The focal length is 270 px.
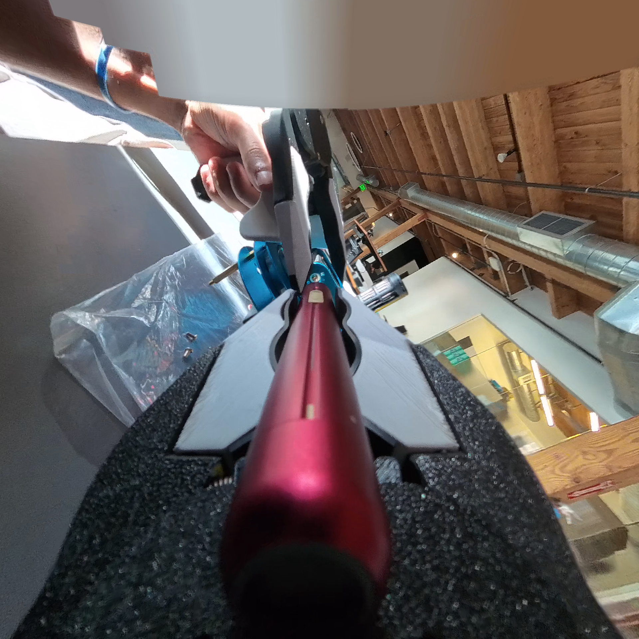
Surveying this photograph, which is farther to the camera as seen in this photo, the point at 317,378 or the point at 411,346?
the point at 411,346

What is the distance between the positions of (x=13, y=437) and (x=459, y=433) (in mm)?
142

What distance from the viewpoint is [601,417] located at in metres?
3.26

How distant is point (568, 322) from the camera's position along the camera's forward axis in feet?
14.03

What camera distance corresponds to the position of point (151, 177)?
10.15 inches

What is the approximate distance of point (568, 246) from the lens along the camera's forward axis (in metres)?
2.84

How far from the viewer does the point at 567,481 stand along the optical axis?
1.90 meters

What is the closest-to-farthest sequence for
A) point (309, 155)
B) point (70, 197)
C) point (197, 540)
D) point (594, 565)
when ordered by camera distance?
point (197, 540) → point (70, 197) → point (309, 155) → point (594, 565)

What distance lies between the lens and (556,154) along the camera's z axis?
319.7 cm

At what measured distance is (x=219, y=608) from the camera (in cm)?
3.8

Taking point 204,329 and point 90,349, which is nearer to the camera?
point 90,349

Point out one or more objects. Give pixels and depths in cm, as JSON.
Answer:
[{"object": "red screwdriver", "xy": [311, 432], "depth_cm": 5.1}]

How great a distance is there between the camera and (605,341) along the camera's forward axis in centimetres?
248.0

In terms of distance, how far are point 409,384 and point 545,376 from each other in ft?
17.33

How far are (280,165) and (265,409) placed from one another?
171mm

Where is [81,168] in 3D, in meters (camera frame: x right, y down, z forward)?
(-0.164, -0.103, 0.184)

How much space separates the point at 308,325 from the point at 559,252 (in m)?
3.94

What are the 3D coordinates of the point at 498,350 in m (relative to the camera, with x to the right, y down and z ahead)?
(3.180, 0.558, 4.757)
